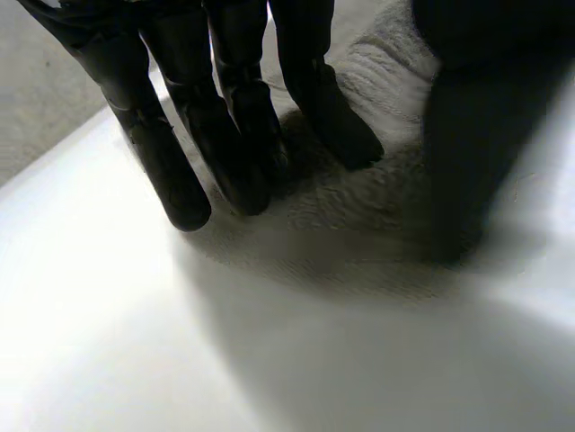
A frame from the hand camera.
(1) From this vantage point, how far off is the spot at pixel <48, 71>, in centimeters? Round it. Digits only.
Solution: 58
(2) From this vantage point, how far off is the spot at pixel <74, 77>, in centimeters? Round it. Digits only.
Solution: 60
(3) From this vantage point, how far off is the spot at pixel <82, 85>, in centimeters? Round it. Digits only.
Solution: 61
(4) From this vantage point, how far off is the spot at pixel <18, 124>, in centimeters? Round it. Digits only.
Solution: 58
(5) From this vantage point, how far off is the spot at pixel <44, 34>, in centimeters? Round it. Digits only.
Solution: 57
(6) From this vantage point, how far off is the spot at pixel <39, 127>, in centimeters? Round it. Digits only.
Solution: 60
